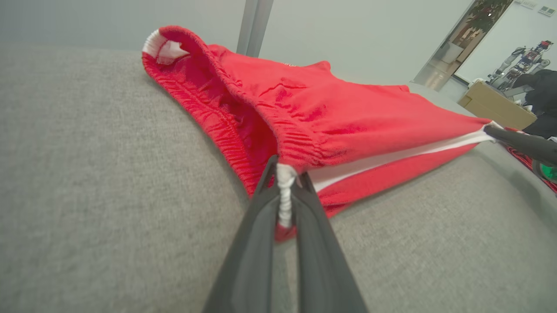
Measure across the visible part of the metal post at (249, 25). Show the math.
True size ~ 6.5 cm
Edges: (241, 23), (265, 29)
Size in the image = sqrt((265 - 241)**2 + (29 - 23)**2) = 25 px
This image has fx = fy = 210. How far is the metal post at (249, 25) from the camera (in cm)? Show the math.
Depth = focal length * true size / size in the image = 210 * 6.5 / 25 = 54.6 cm
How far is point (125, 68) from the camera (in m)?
0.173
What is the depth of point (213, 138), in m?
0.137
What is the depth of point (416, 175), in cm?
17.8
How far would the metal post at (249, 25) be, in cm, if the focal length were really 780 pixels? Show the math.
Depth = focal length * true size / size in the image = 780 * 6.5 / 25 = 202.8 cm
